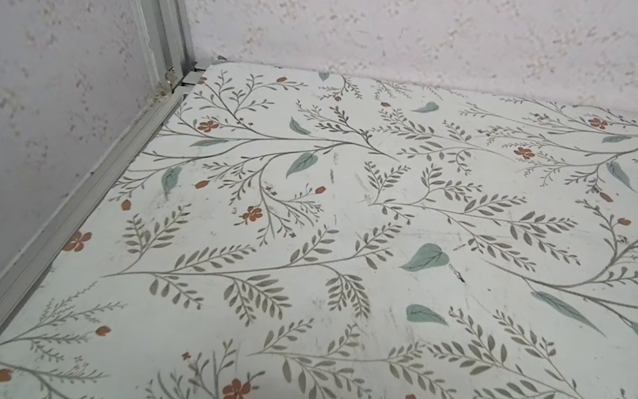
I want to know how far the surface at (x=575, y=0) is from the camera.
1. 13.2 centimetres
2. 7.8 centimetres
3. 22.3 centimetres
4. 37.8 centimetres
4

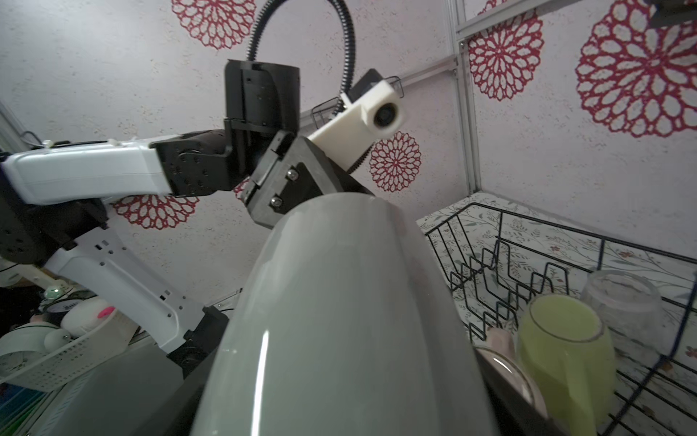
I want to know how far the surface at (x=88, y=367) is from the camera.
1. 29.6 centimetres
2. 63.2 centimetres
2

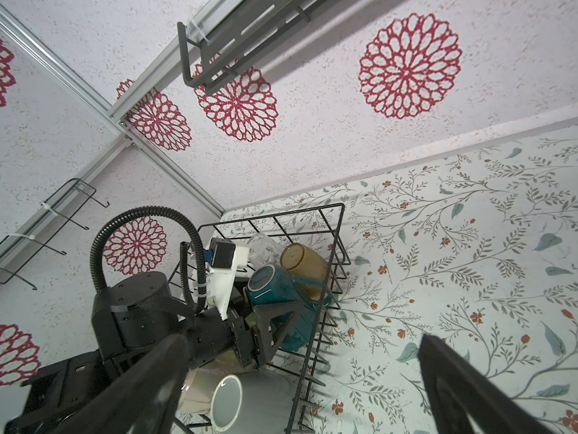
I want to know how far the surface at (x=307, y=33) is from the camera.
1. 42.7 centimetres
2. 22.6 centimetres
1

